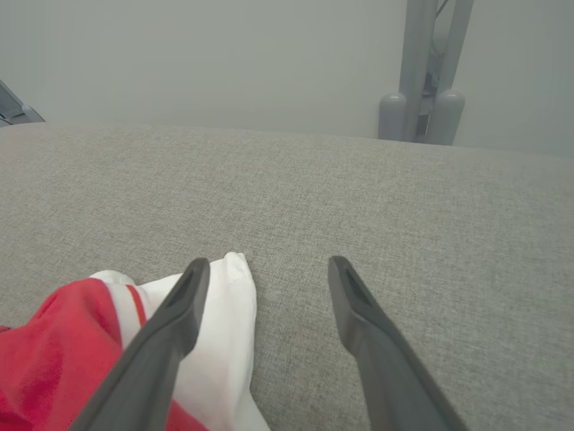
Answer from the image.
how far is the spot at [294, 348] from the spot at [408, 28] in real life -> 421 mm
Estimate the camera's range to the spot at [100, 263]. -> 190 mm
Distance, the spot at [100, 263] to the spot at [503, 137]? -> 548 mm
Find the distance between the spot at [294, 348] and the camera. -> 135 mm
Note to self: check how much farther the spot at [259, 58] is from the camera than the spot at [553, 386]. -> 376 mm
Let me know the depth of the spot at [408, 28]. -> 394 mm
